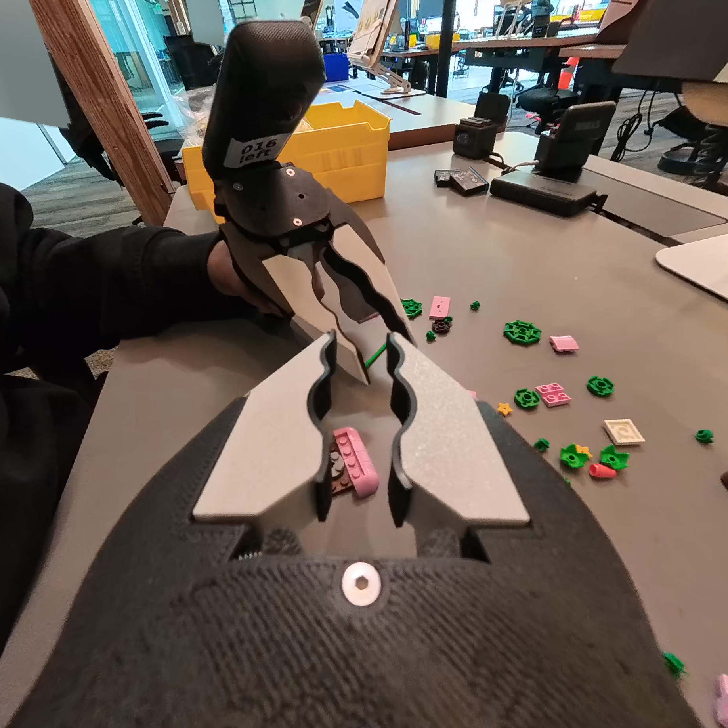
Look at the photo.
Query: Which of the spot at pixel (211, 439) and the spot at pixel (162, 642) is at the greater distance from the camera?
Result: The spot at pixel (211, 439)
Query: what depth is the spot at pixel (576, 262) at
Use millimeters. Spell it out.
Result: Three hundred forty-five millimetres
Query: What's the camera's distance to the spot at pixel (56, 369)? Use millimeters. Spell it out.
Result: Three hundred twenty-nine millimetres
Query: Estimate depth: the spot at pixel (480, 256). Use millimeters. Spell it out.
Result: Three hundred sixty-seven millimetres
